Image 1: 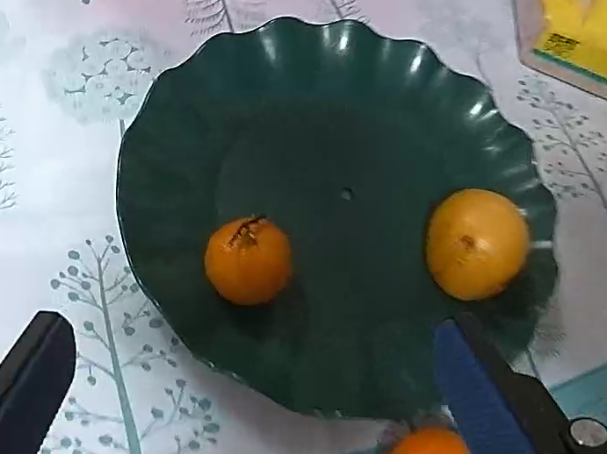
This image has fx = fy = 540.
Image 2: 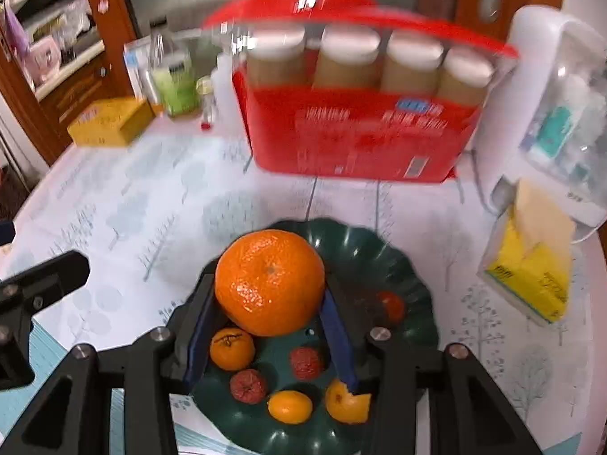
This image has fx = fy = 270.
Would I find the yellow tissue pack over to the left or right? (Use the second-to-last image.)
right
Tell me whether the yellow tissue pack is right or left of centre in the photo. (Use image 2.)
left
